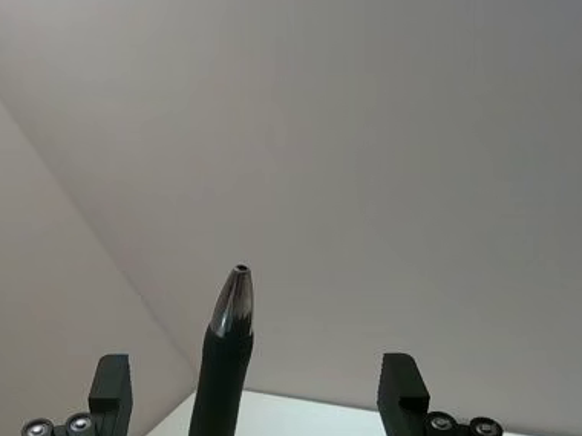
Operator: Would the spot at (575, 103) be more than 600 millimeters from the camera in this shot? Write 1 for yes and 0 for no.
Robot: 0
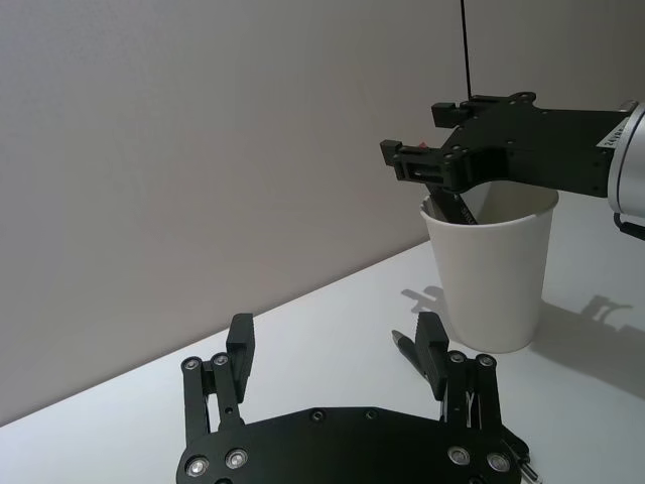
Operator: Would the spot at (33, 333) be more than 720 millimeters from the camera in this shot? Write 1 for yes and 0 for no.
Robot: 0
